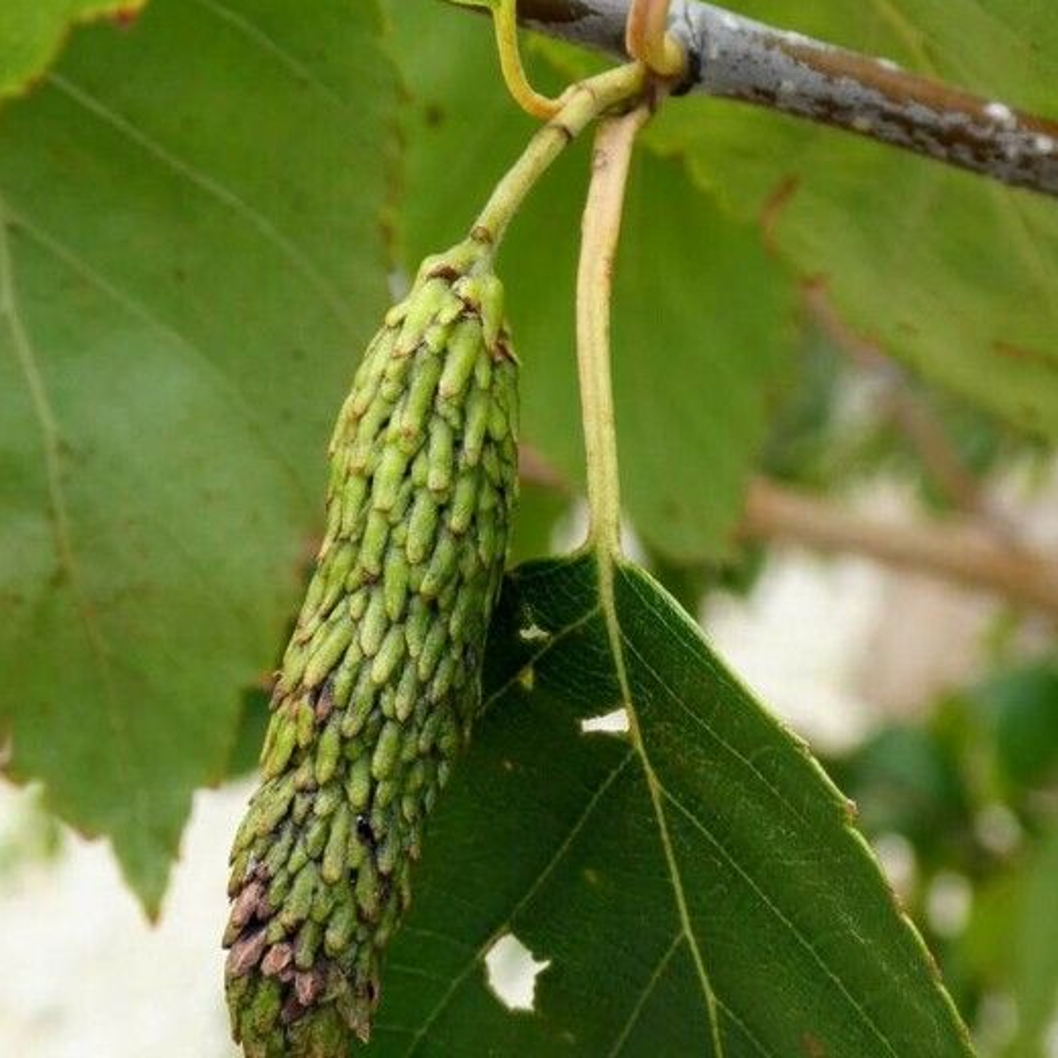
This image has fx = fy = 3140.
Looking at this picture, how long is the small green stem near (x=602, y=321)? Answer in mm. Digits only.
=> 17
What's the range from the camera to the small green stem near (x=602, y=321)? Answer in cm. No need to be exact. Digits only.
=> 12
